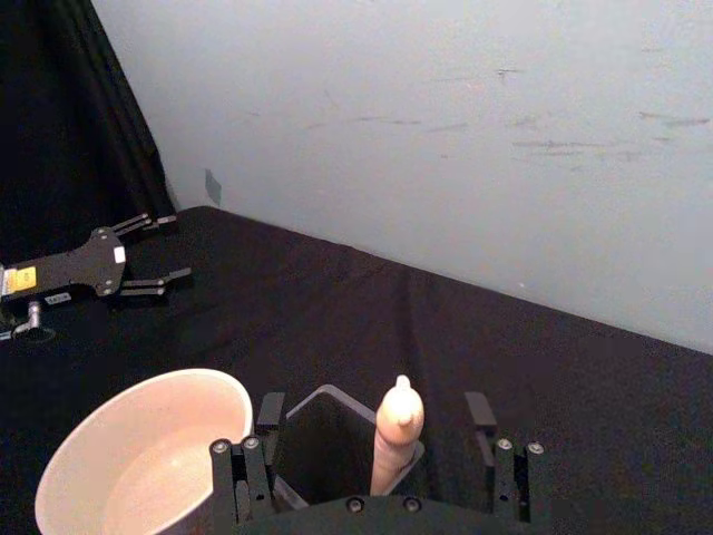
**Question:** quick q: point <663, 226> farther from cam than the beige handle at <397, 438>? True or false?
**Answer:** true

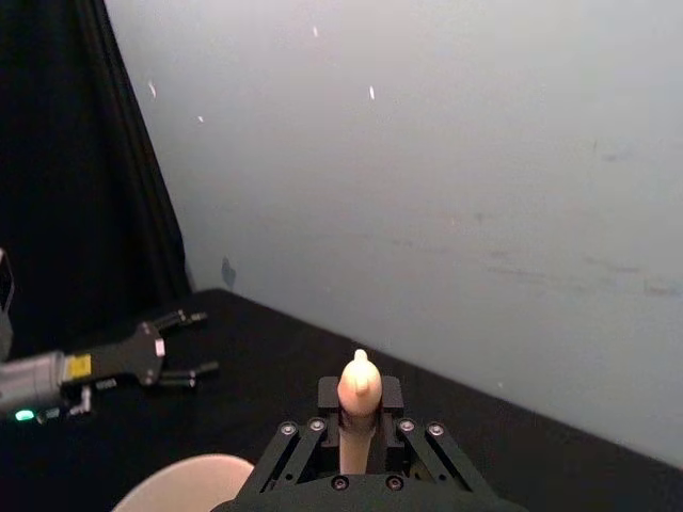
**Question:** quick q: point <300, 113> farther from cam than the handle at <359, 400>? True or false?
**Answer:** true

